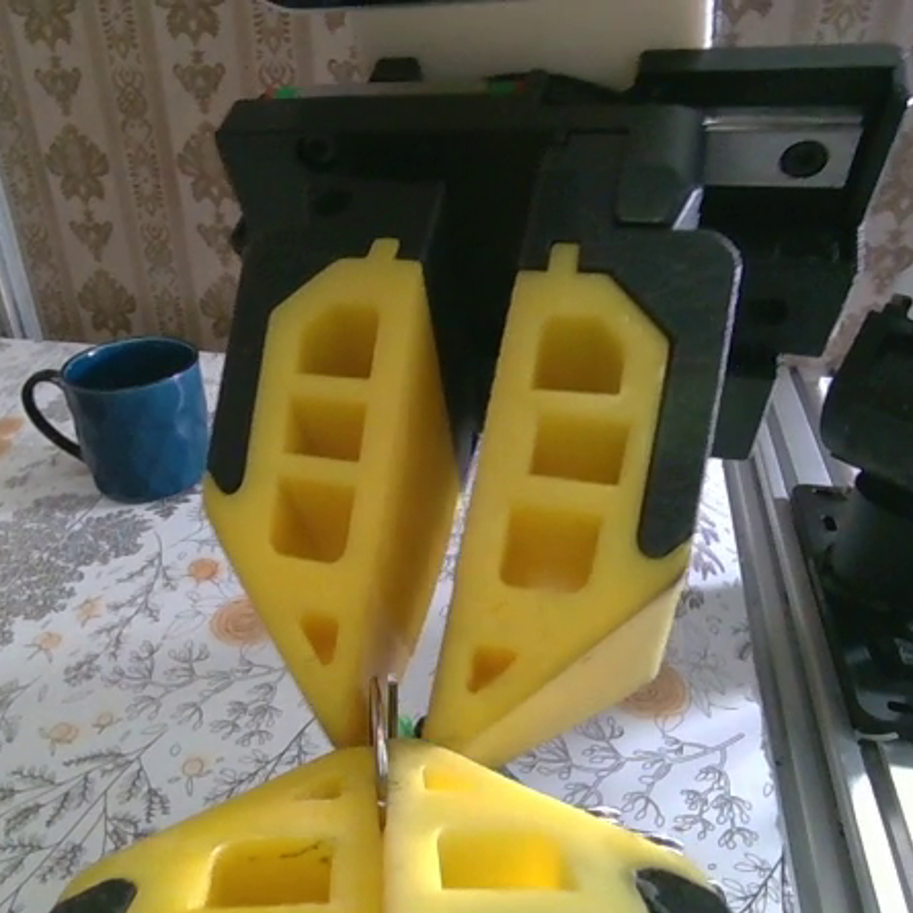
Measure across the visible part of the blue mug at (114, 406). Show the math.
Physical span: about 11.0 cm
Edges: (104, 345), (130, 501)
Apparent span = sqrt((130 - 104)^2 + (501 - 345)^2) = 158 px
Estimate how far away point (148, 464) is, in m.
0.514
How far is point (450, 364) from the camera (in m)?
0.127
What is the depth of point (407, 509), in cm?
11.1
